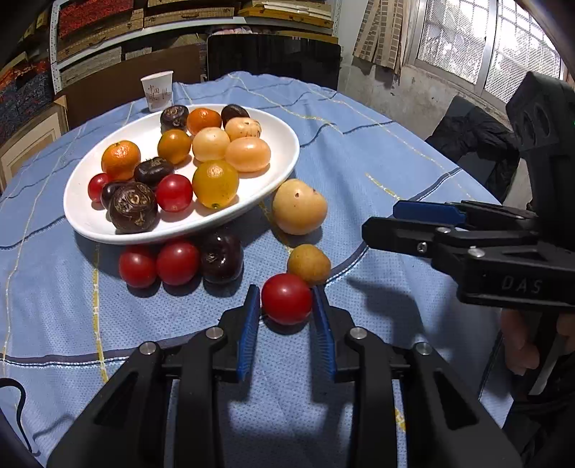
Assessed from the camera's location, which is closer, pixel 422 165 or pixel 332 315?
pixel 332 315

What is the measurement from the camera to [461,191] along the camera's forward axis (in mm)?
250

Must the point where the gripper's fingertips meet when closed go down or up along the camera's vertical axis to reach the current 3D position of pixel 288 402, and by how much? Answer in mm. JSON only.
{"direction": "down", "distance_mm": 55}

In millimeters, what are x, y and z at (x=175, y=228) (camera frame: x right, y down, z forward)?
(-64, -5, 119)

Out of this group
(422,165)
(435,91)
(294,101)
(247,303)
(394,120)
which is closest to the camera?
(247,303)

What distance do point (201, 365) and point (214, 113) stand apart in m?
0.266

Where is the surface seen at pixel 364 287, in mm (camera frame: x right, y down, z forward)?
(57, 35, 146)

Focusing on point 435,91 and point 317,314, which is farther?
point 435,91

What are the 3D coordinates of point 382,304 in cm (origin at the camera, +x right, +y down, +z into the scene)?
(6.8, 4.6, 13.7)

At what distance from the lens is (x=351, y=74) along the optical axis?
4.341ft

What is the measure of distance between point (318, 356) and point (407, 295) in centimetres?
8.1

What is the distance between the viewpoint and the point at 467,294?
0.061 meters

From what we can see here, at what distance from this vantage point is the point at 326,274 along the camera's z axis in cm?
13.4

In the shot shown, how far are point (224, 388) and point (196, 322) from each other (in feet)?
0.146

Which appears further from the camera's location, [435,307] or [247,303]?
[435,307]

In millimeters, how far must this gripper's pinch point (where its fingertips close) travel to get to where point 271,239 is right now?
52

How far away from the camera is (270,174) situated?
20.3 centimetres

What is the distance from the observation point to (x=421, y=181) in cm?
25.0

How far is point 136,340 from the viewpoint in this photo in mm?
106

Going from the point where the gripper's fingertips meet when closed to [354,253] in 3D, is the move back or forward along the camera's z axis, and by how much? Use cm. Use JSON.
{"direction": "forward", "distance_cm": 3.3}

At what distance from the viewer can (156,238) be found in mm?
115

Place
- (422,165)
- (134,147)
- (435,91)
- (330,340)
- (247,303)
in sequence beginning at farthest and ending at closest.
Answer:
(435,91) > (422,165) > (134,147) > (247,303) > (330,340)

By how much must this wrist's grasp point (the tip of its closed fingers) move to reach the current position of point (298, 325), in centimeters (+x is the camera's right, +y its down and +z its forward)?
(0.9, 1.9, -0.4)

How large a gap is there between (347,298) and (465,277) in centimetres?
8.8

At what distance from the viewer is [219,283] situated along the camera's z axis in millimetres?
125

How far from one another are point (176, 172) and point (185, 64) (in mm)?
1221

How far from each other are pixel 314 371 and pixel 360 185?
16.8cm
